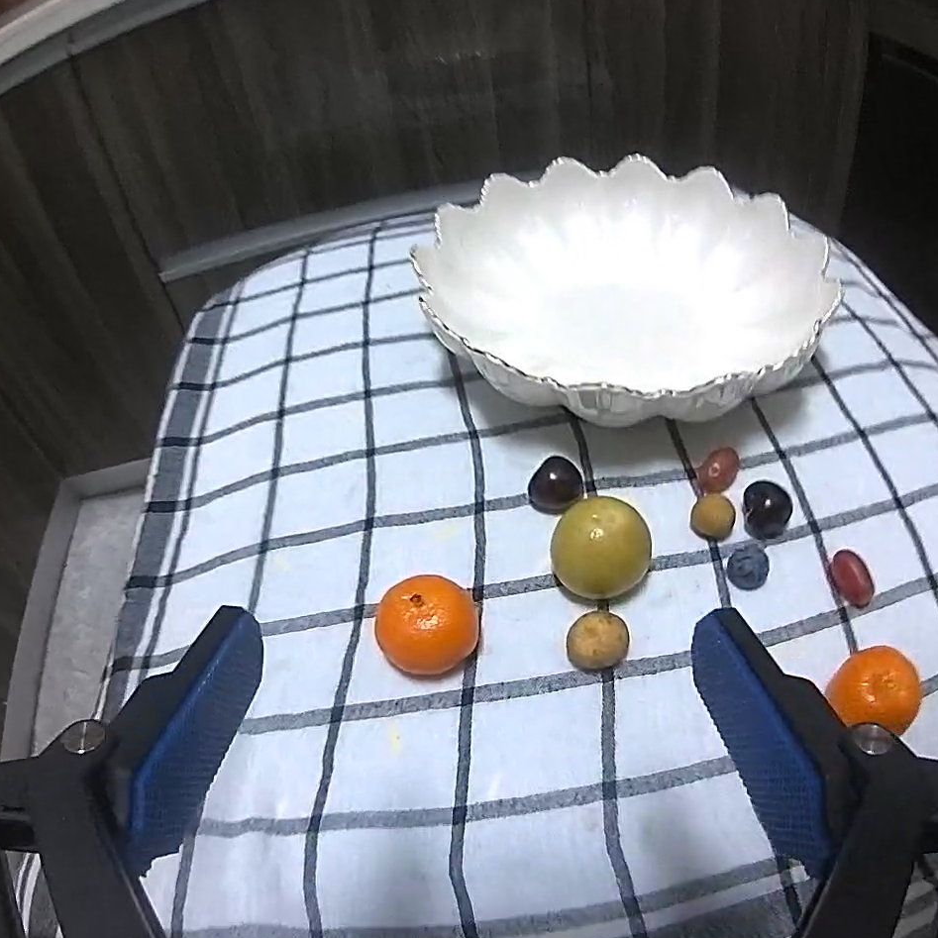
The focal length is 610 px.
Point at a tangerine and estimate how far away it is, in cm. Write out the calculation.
Pixel: (424, 627)
Endpoints: (374, 625), (478, 625)
Apparent size = 478 - 374 = 104 px
True size ≈ 4.6 cm
Depth = focal length · true size / apparent size = 610 · 4.6 / 104 = 27.0 cm
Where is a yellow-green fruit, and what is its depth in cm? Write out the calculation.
Pixel: (600, 552)
Endpoints: (601, 496), (601, 598)
Apparent size = 598 - 496 = 102 px
True size ≈ 4.7 cm
Depth = focal length · true size / apparent size = 610 · 4.7 / 102 = 28.1 cm
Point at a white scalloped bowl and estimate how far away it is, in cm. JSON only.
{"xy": [622, 296], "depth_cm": 43.8}
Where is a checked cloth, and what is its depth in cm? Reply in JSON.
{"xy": [523, 856], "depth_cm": 20.6}
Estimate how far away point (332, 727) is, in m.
0.25
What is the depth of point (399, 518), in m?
0.33
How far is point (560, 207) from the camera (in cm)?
47.2
